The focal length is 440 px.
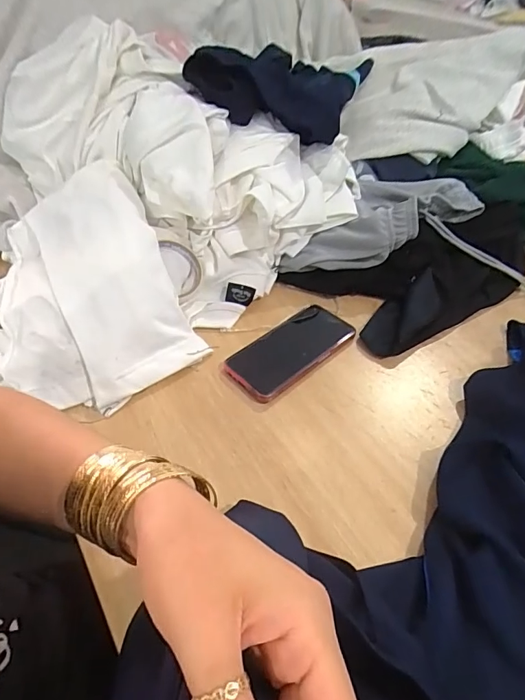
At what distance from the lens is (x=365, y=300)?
1.994ft

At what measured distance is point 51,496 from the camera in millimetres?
262

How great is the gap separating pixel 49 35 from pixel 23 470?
675 millimetres

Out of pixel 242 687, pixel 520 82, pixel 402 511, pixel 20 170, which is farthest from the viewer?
pixel 520 82

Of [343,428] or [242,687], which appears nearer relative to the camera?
[242,687]

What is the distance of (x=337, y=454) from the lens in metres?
0.453

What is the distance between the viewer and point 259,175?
58.2 cm

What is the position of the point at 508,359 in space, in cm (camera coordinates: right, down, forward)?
(29.9, 1.1, 53.5)

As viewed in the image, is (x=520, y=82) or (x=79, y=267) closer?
(x=79, y=267)

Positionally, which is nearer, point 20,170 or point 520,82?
point 20,170

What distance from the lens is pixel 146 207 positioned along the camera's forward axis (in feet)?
1.951

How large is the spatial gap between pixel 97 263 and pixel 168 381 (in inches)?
6.46

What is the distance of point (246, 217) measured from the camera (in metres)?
0.594

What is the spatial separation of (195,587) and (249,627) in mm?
24

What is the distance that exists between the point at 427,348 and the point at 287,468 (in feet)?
0.786

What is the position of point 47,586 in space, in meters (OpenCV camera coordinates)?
(-0.196, 0.215, 0.402)

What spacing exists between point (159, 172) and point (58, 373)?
0.279 metres

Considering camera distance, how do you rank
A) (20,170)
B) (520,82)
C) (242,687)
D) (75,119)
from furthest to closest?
(520,82), (20,170), (75,119), (242,687)

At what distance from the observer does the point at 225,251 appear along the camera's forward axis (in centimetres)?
60.7

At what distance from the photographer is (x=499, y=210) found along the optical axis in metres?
0.653

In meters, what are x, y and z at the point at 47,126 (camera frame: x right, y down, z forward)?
(-0.303, -0.315, 0.623)

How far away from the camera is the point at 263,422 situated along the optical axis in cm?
47.8

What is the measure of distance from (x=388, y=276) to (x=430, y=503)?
31.3cm
